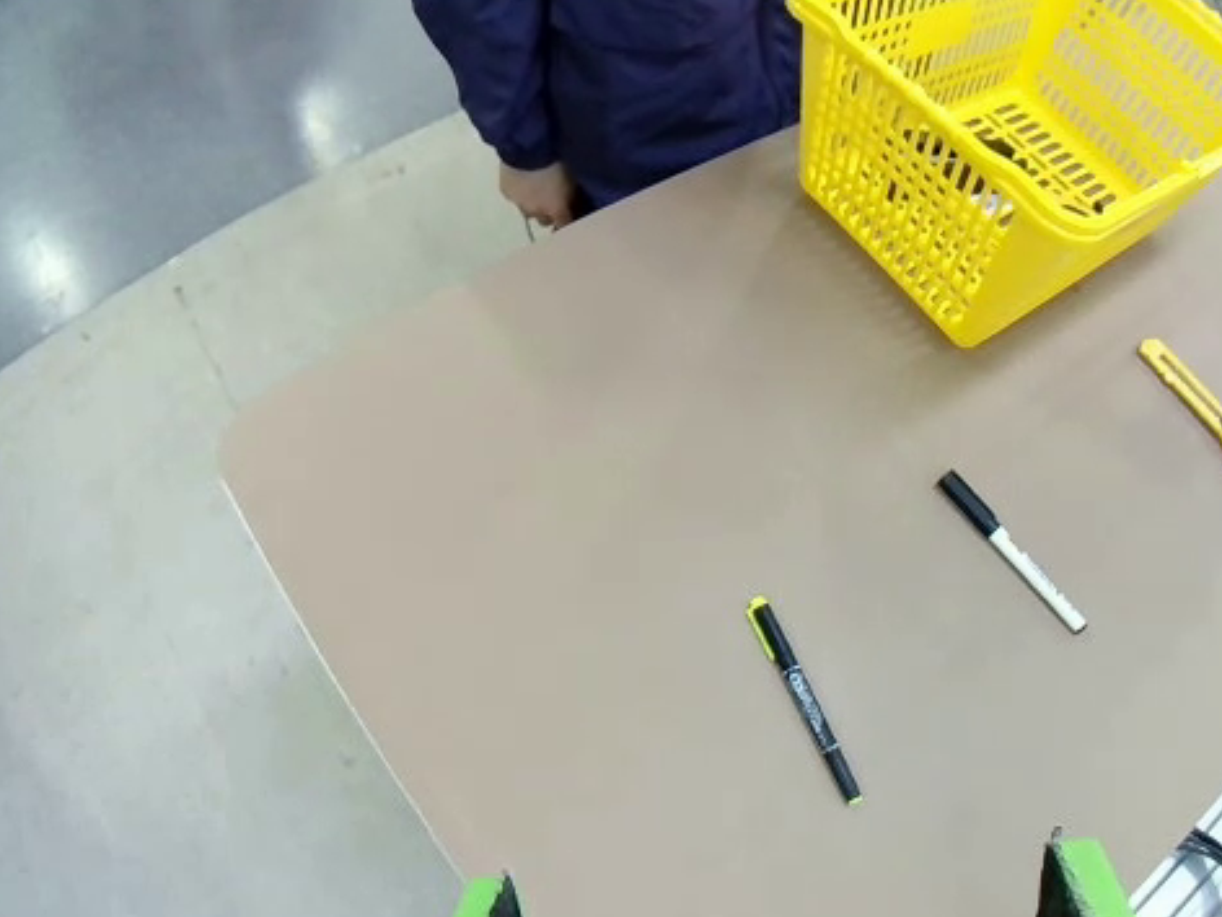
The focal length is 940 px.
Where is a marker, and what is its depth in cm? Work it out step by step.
Position in the image: (1013, 553)
Edge pixels: (943, 475), (1084, 630)
Size in pixels = sqrt((1084 - 943)^2 + (630 - 475)^2) = 210 px
Real size: about 13.9 cm
Distance = focal length * real size / size in pixels = 940 * 13.9 / 210 = 62.2 cm
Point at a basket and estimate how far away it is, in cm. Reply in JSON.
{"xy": [1047, 107], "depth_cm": 73.8}
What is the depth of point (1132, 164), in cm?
70.6
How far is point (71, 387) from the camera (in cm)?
146.0
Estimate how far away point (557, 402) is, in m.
0.589
